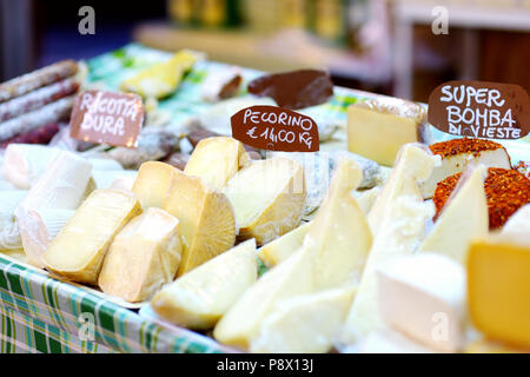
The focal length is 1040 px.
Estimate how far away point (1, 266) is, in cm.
138.9
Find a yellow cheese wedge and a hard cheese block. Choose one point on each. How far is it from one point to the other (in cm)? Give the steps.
Yellow cheese wedge: pixel (339, 231), depth ≈ 121.2 cm
Hard cheese block: pixel (209, 289), depth ≈ 123.0 cm
Difference across the image ≈ 16.8 cm
Depth difference = 123.0 − 121.2 = 1.8 cm
Total distance = √(difference across the image² + depth difference²) = √(16.8² + 1.8²) = 16.9 cm
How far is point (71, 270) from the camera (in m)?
1.310
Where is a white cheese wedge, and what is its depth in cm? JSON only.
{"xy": [382, 253], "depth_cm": 118.9}
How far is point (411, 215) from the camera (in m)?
1.214
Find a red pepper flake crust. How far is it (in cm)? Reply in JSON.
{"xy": [464, 146], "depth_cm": 152.5}
